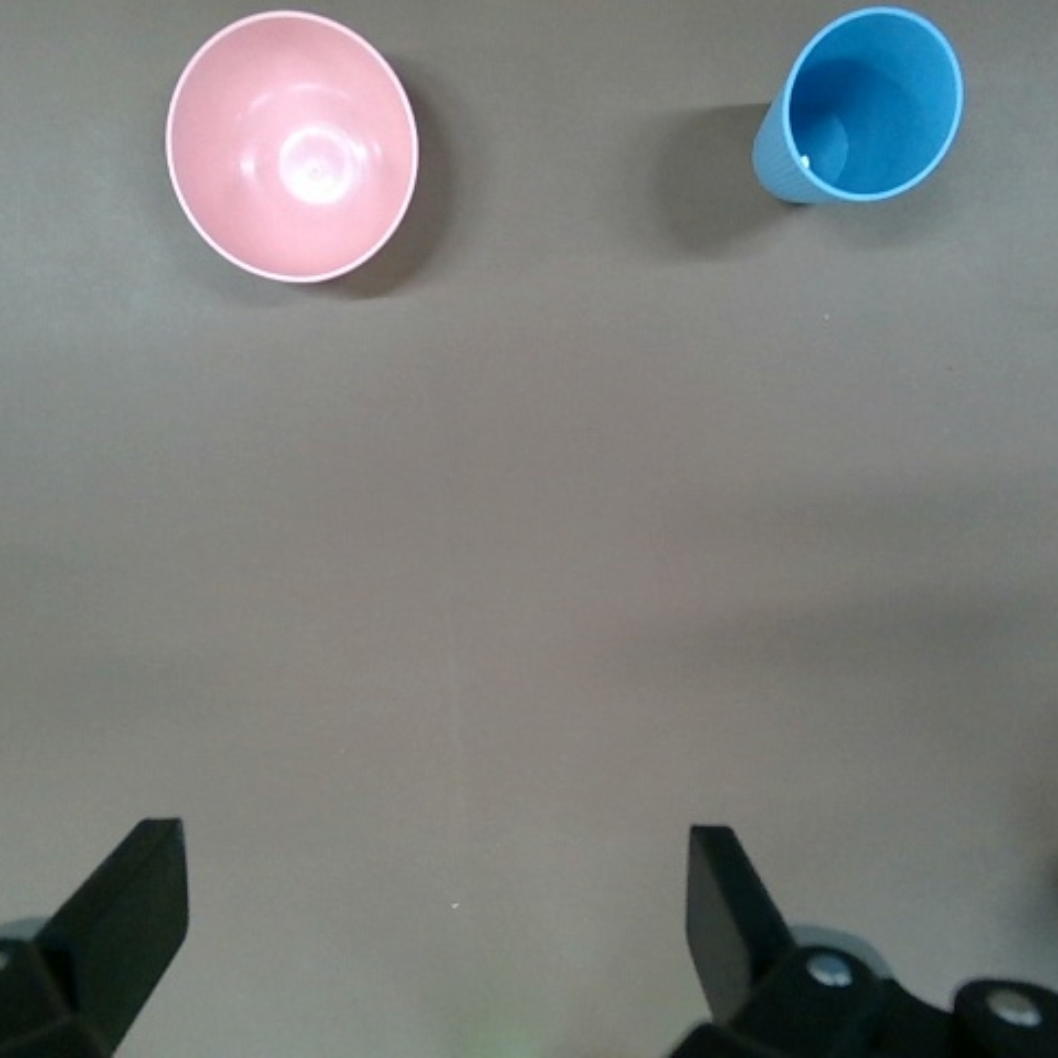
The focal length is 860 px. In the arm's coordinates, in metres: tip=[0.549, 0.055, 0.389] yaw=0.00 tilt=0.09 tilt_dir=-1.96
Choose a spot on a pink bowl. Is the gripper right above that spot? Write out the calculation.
Pink bowl: pixel (292, 131)
Spot straight below the gripper: (500, 502)
Offset right in the image ≈ -0.118 m
Offset up in the image ≈ 0.220 m
Image right, in the arm's axes = (cos(yaw), sin(yaw)) = (cos(0.00), sin(0.00)) = (1.000, 0.000)
Image up, in the arm's axes = (-sin(yaw), cos(yaw)) = (0.000, 1.000)
Move = offset right · image right + offset up · image up = -0.118 · (1.000, 0.000) + 0.220 · (0.000, 1.000) = (-0.118, 0.220) m
Target = tip + move = (0.549, 0.055) + (-0.118, 0.220) = (0.431, 0.275) m
Length of the move = √((-0.118)² + 0.220²) = 0.250 m
Lined up (within 0.02 m)? 0.250 ≥ 0.02, so no
